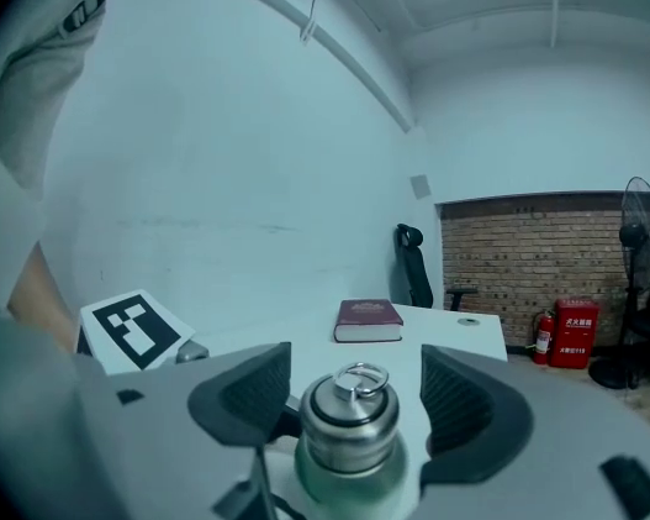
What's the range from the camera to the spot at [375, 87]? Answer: Maybe 101.3 cm.
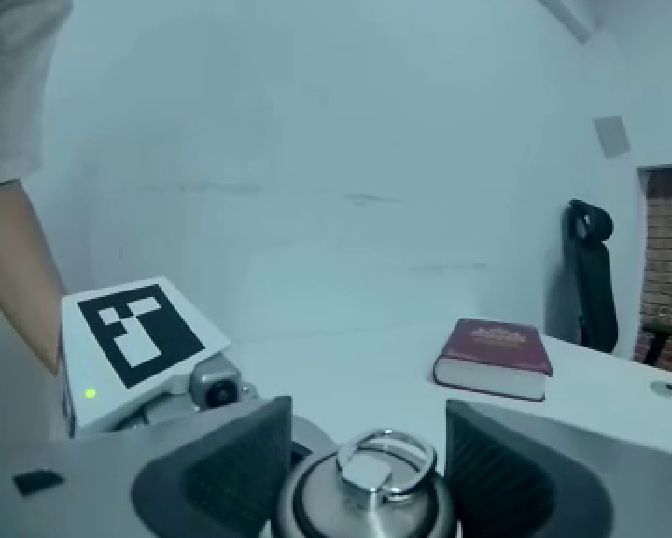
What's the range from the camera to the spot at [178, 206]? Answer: Maybe 47.4 cm.
